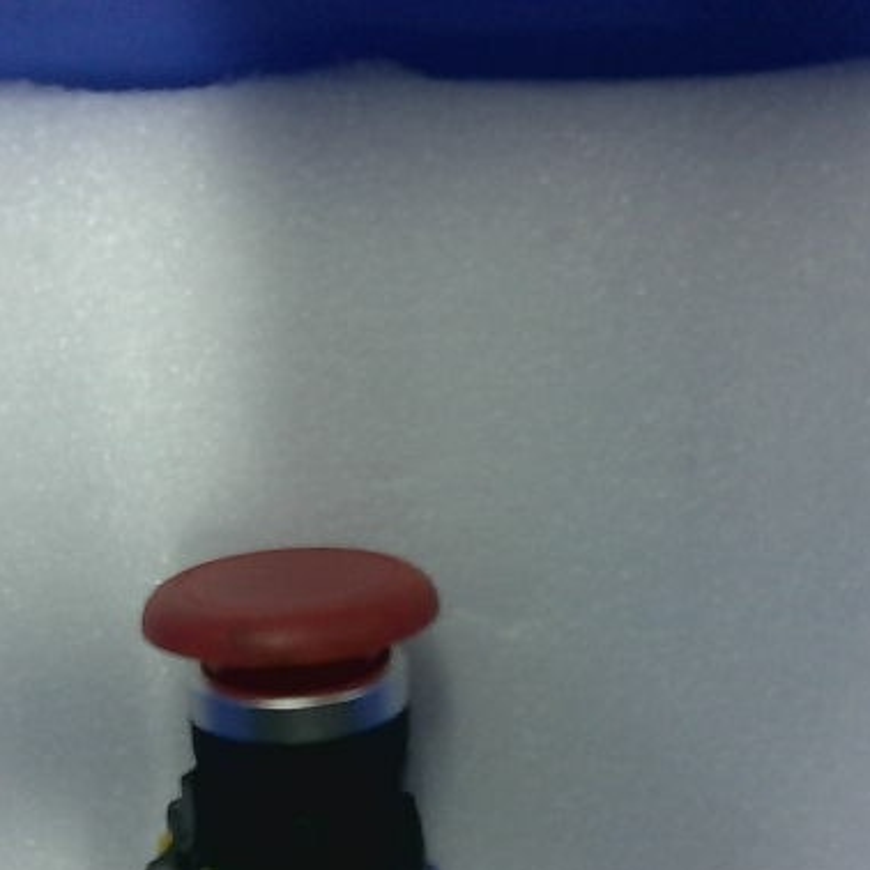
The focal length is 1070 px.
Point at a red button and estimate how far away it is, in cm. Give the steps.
Location: (254, 615)
Edge pixels: (143, 620), (431, 620)
Size in the image = 431 − 143 = 288 px
True size ≈ 3.6 cm
Depth = focal length × true size / size in the image = 1070 × 3.6 / 288 = 13.4 cm
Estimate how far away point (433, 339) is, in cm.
15.4
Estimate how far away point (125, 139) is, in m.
0.149
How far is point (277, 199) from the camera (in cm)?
15.1
